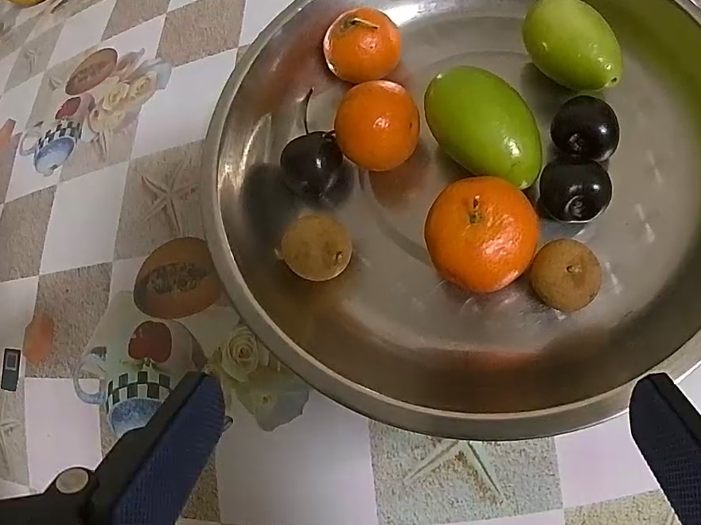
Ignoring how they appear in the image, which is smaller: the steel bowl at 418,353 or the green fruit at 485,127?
the green fruit

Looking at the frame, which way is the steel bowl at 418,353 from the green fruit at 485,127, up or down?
down

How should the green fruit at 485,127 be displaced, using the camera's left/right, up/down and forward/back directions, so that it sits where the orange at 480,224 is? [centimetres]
0.4 centimeters left / 3.6 centimeters down / 1.6 centimeters back

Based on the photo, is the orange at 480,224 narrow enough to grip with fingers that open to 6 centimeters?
yep

